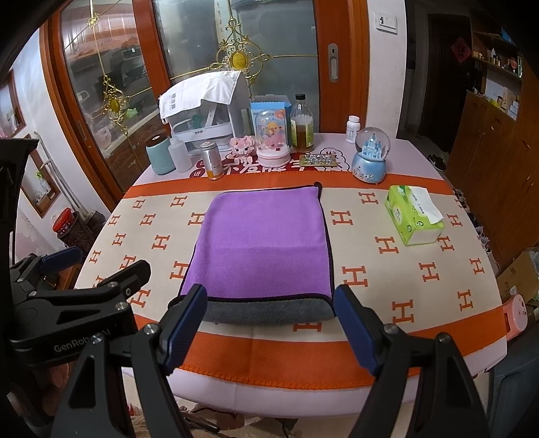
Teleop here, how wide is the towel so I can set the jaws, in cm? Answer in JSON.
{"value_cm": 29.1}

How far back from the lens is the tissue pack, in cm? Answer in JSON.
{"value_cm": 35.0}

